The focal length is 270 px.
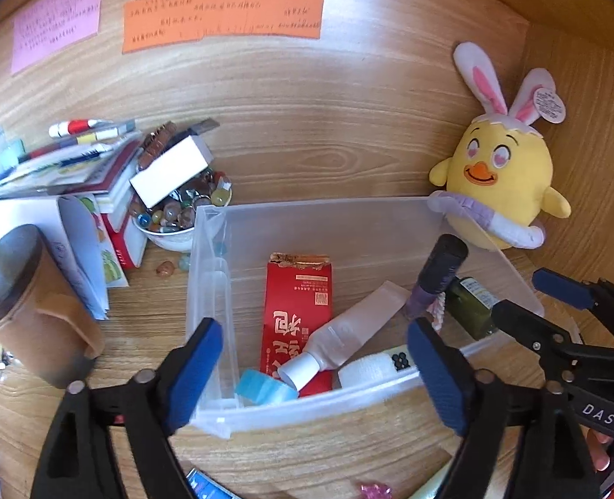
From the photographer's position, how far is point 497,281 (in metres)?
0.205

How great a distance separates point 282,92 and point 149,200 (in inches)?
7.04

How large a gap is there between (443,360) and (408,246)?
0.232 metres

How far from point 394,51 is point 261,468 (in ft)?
1.365

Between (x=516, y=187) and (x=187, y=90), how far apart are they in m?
0.378

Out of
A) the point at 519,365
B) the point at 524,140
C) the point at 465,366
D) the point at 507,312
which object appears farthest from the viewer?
the point at 524,140

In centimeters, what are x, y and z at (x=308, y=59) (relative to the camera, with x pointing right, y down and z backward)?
(0.1, -20.3, -23.7)

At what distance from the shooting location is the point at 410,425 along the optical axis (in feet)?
0.533

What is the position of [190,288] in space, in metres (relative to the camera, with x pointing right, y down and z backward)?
(-0.070, 0.023, -0.150)

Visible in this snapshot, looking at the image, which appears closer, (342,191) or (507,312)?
(507,312)

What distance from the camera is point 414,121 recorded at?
1.016 ft

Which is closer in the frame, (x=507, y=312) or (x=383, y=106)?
(x=507, y=312)

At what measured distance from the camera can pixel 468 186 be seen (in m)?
0.277

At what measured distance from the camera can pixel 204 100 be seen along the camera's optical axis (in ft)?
0.794

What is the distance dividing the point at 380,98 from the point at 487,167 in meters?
0.154

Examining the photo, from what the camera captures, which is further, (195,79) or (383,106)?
(383,106)

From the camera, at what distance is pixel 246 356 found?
0.654 ft

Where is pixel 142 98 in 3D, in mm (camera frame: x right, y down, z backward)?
(-180, -163, -217)

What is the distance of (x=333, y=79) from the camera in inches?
10.12

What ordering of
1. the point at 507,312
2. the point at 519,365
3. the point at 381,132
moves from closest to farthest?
the point at 507,312 < the point at 519,365 < the point at 381,132

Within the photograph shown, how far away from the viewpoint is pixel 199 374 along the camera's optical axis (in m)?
0.081

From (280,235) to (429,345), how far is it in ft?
0.580

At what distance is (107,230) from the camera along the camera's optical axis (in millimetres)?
199
